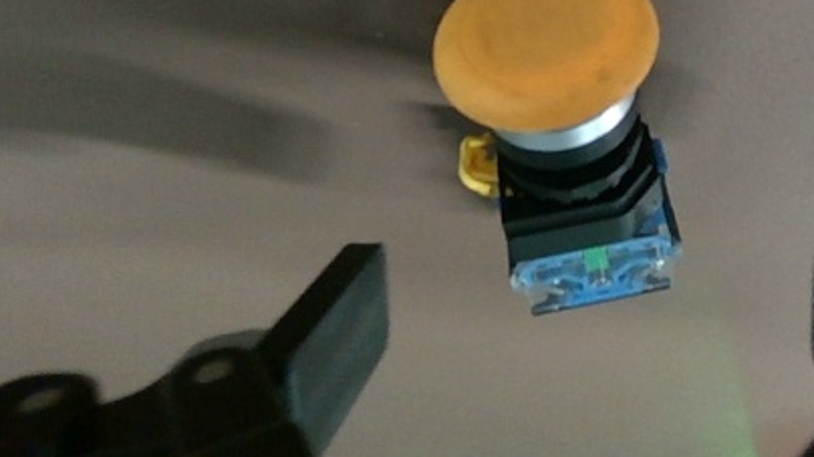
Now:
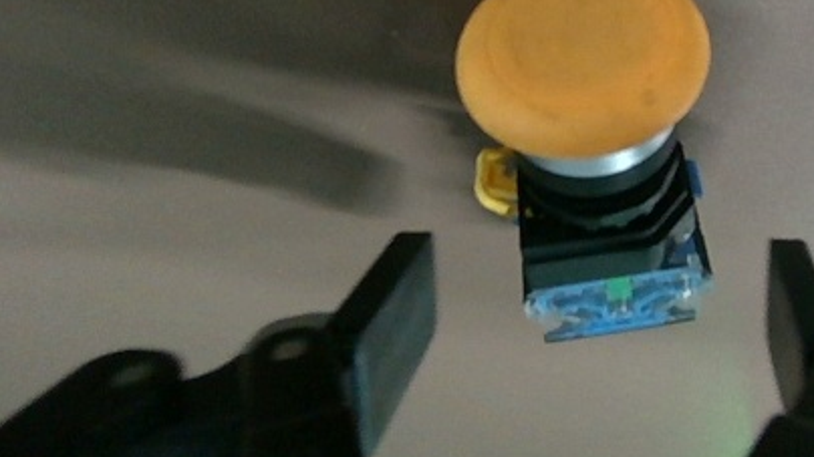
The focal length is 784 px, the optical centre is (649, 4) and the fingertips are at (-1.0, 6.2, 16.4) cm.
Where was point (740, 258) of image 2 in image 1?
[709, 228]
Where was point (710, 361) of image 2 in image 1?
[695, 331]
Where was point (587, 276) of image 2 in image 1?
[565, 248]
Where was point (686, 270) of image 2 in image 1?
[656, 239]
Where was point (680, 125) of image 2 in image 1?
[639, 101]
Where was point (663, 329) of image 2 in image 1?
[642, 297]
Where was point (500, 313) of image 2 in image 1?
[489, 289]
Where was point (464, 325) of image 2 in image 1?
[455, 304]
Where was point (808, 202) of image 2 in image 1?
[773, 174]
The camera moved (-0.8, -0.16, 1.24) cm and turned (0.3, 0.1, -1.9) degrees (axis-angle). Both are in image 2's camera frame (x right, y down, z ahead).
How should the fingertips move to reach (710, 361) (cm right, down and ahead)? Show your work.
In image 1: (695, 331)
Lens distortion: small
Corrected for the turn = (695, 331) rotated by (-0.3, -0.1, 1.9) degrees = (683, 337)
Parallax in x = 683 - 710 = -27 px
Pixels from centre = 683 - 649 = 34 px
Depth = (focal length * move right - pixels from centre * move ahead) / parallax = (784 * (-0.8) - 34 * 1.24) / (-27) = (-627.2 - 42.16) / (-27) = -669.36 / (-27) = 24.8 cm
Right of the camera = (x - centre x) * depth / focal length = (710 - 649) * 24.8 / 784 = 1.9 cm
Down from the camera = (y - centre y) * depth / focal length = (361 - 4) * 24.8 / 784 = 11.3 cm
Offset = (right, down, depth) - fingertips = (1.9, 11.3, 24.8) - (-1.0, 6.2, 16.4) = (2.9, 5.1, 8.4) cm
Between the fingers? no
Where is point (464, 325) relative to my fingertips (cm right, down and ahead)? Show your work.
In image 1: (455, 304)
Lens distortion: small
Corrected for the turn = (455, 304) rotated by (-0.3, -0.1, 1.9) degrees = (443, 302)
Parallax in y = 302 - 325 = -23 px
Pixels from centre = 302 - 4 = 298 px
Depth = (focal length * move down - pixels from centre * move ahead) / parallax = (784 * (-0.16) - 298 * 1.24) / (-23) = (-125.44 - 369.52) / (-23) = -494.96 / (-23) = 21.5 cm
Right of the camera = (x - centre x) * depth / focal length = (464 - 649) * 21.5 / 784 = -5.1 cm
Down from the camera = (y - centre y) * depth / focal length = (325 - 4) * 21.5 / 784 = 8.8 cm
Offset = (right, down, depth) - fingertips = (-5.1, 8.8, 21.5) - (-1.0, 6.2, 16.4) = (-4.1, 2.6, 5.1) cm
Between the fingers? no
